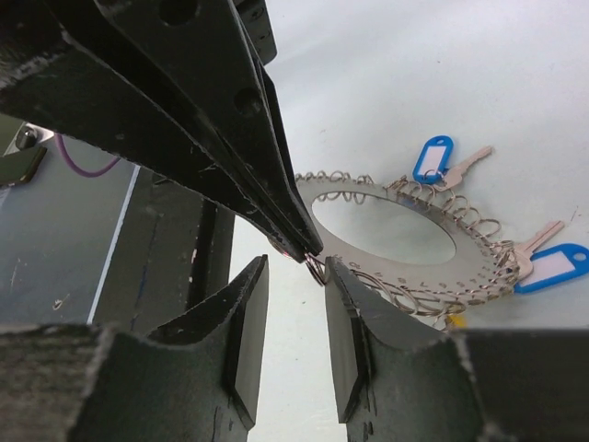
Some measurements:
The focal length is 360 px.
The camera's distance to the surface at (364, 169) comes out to 308 millimetres.
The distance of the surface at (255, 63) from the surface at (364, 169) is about 218 millimetres.
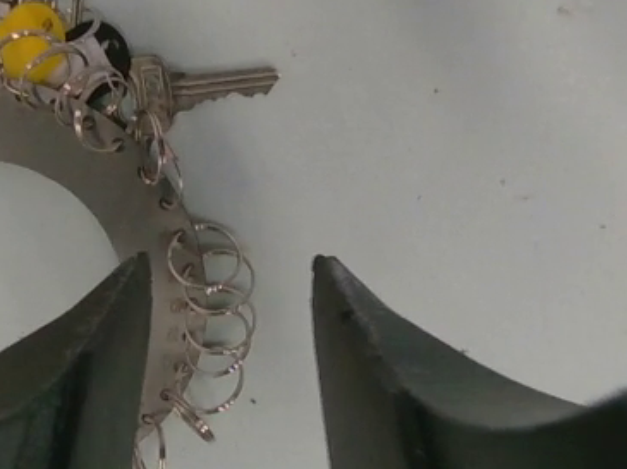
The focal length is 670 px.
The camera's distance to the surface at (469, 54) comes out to 194 millimetres.
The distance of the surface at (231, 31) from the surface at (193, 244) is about 66 millimetres.
